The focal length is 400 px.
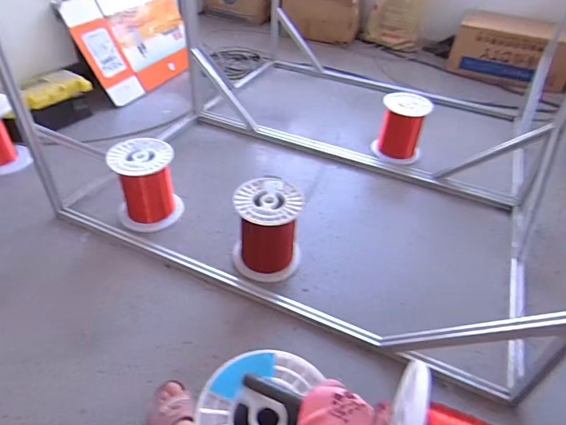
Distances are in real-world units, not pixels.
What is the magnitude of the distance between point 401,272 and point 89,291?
938 millimetres

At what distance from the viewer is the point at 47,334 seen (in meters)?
1.053

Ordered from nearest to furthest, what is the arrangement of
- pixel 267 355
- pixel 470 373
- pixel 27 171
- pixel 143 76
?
pixel 267 355, pixel 470 373, pixel 27 171, pixel 143 76

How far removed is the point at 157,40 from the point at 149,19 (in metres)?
0.110

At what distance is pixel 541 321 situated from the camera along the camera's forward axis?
823 mm

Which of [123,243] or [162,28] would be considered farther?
[162,28]

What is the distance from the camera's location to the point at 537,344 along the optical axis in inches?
40.67

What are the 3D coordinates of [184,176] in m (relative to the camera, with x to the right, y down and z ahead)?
(-0.372, -0.135, 1.529)

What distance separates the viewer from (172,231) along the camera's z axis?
132.9cm

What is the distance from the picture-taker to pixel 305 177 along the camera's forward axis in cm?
158.3

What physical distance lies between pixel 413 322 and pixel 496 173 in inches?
32.59

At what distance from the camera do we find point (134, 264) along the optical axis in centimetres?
122.3

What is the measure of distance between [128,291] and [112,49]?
129.2cm

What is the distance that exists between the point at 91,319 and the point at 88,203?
0.459 m

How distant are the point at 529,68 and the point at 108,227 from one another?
7.453ft

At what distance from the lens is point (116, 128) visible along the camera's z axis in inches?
72.95

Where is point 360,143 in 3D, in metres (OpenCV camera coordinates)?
(0.338, -0.301, 1.769)

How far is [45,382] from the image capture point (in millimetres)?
959

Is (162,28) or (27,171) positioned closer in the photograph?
(27,171)

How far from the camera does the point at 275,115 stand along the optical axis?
1.933 m

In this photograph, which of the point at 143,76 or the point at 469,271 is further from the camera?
the point at 143,76

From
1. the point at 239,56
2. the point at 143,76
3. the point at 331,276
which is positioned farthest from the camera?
the point at 239,56

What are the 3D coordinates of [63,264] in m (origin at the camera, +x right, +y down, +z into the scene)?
(-0.662, 0.156, 1.220)
